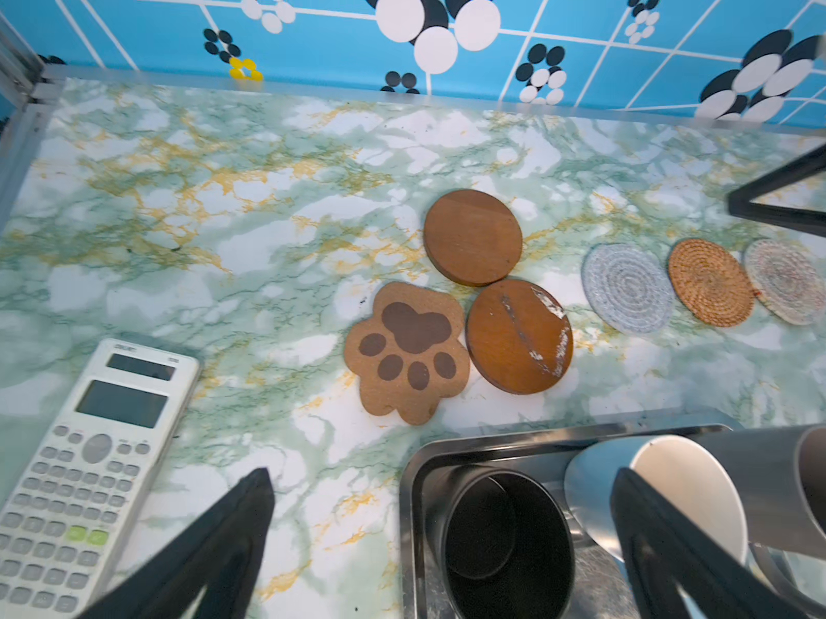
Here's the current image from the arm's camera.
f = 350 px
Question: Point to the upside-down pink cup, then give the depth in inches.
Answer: not in the image

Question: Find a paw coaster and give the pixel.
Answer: (x=408, y=354)

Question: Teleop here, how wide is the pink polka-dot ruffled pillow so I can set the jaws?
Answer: pink polka-dot ruffled pillow not found

